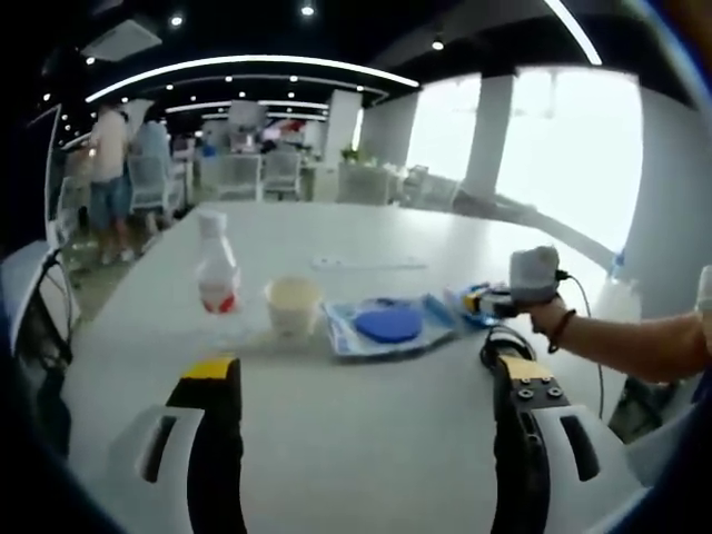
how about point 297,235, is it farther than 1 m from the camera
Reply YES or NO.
NO.
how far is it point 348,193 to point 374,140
4.24 m.
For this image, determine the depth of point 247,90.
4.26 m.
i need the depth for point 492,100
2.25 m.
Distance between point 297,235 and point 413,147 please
4.16 m.
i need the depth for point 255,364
0.25 m.
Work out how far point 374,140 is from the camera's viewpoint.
5.42 m.
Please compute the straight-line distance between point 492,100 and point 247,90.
5.53 m.
